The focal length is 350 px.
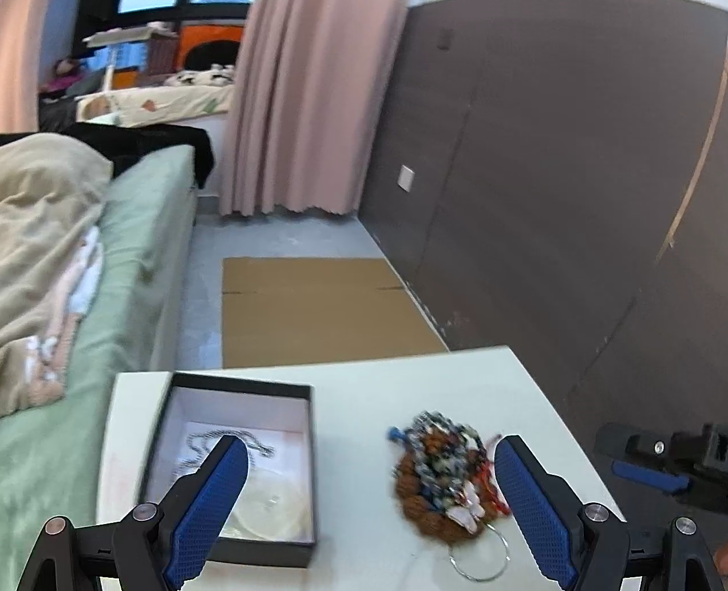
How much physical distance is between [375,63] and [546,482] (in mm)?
1643

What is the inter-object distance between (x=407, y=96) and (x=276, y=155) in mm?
621

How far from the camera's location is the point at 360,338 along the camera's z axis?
3.516 feet

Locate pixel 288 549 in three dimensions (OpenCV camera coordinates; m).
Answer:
(-0.041, 0.132, 0.147)

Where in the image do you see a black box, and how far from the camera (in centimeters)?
(235, 551), 14.8 centimeters

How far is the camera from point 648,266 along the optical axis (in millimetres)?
499

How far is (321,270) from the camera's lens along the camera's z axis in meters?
1.358

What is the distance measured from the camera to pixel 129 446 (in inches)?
8.42

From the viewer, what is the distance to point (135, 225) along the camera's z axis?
20.86 inches

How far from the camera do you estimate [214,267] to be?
4.085ft

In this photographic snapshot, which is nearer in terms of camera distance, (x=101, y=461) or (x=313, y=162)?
(x=101, y=461)

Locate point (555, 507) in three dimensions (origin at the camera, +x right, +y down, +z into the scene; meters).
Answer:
(0.048, 0.050, 0.065)

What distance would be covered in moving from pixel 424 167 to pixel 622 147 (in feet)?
2.584

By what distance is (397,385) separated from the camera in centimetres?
33.5

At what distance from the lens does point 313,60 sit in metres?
1.256

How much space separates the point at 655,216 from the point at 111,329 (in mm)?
863

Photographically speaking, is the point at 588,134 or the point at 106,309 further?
the point at 588,134

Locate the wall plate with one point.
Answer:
[407,178]

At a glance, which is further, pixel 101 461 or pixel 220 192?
pixel 220 192
